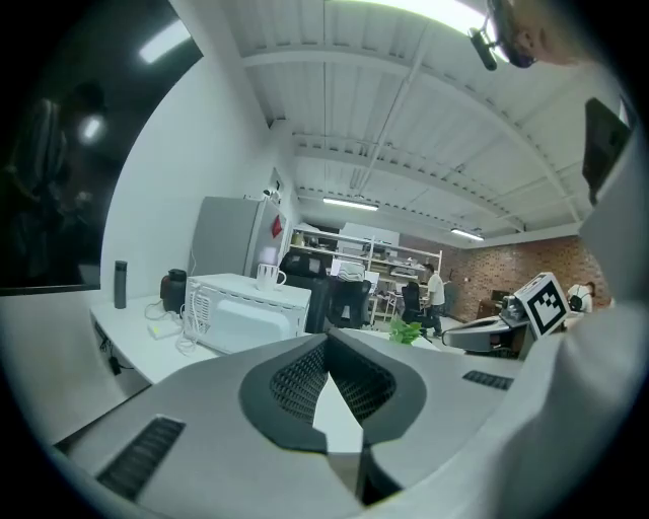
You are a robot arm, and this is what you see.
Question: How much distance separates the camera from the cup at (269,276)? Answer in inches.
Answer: 20.5 inches

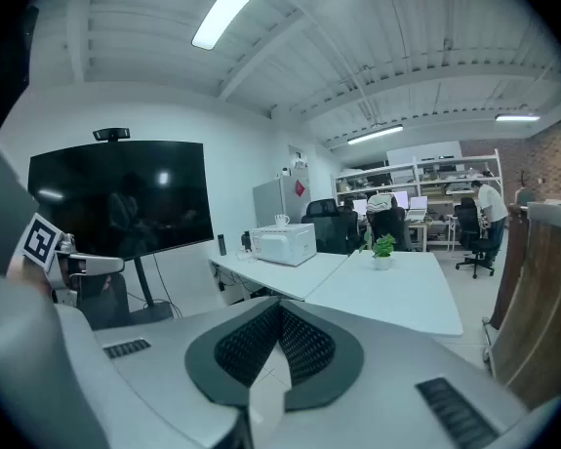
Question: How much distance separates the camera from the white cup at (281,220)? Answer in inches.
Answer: 41.8 inches

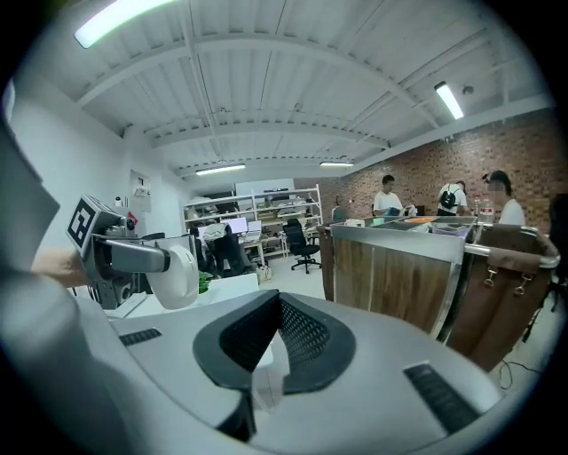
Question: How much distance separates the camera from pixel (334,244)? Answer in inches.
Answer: 34.6 inches

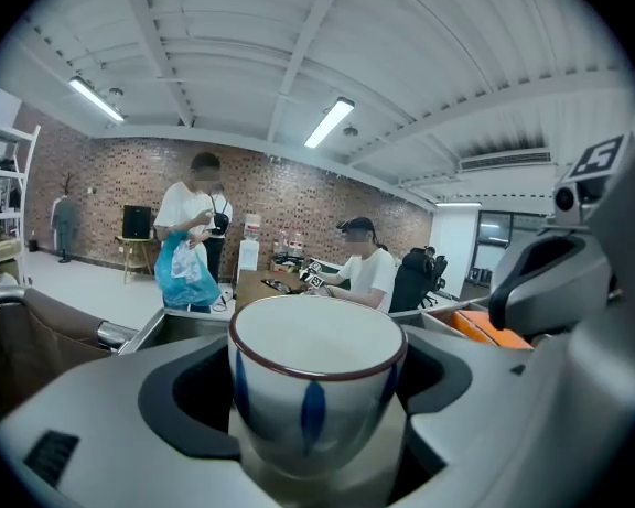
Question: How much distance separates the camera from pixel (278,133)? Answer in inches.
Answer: 102.3 inches

